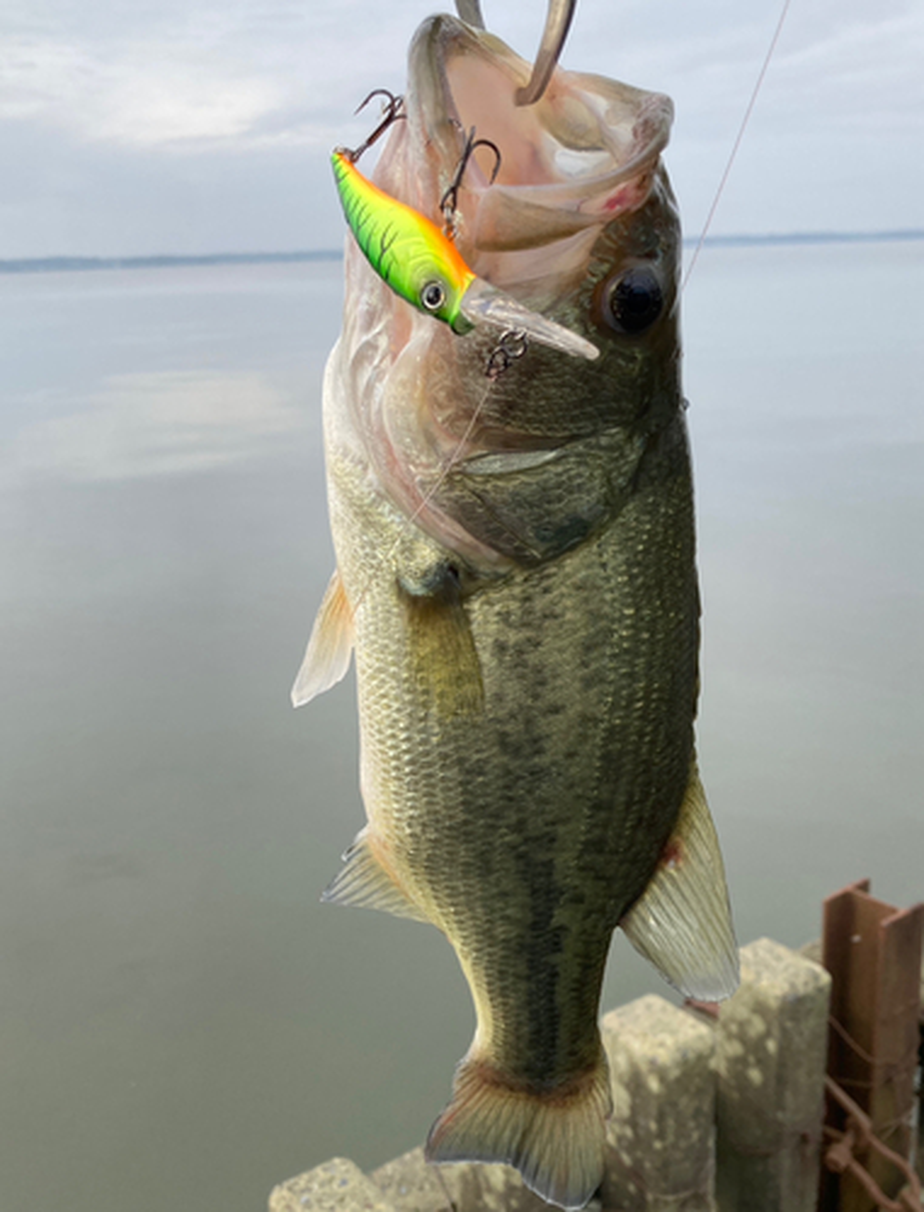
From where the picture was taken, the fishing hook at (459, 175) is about 36.0 cm away.
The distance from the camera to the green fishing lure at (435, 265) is 33.5 cm.
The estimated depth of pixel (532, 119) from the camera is 40.0 cm.
